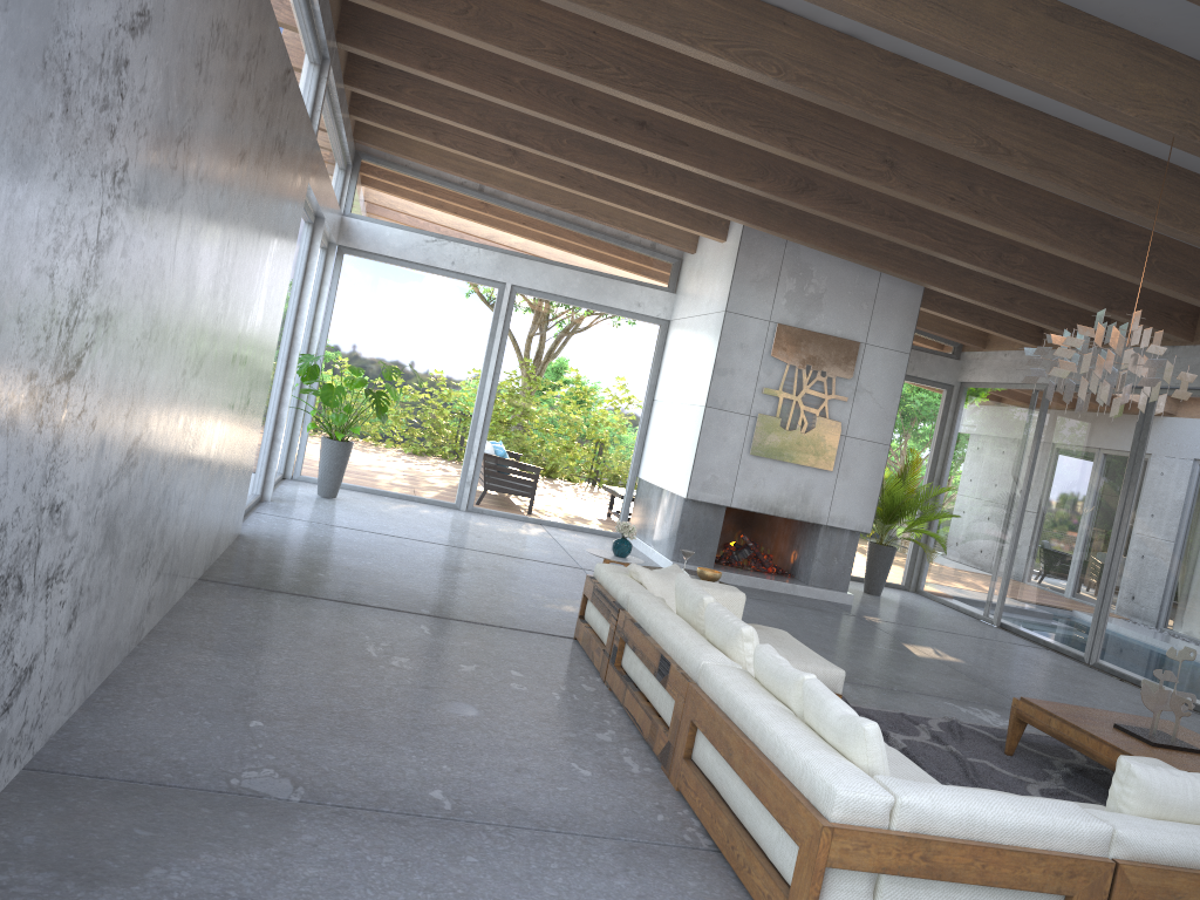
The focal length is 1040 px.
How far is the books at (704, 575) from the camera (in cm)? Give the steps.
Edge pixels: (691, 573), (720, 579)
Actual span ~ 21.1 cm
Span in pixels = sqrt((720 - 691)**2 + (579 - 573)**2) = 30 px
Depth = focal length * actual span / span in pixels = 1040 * 21.1 / 30 = 731.5 cm
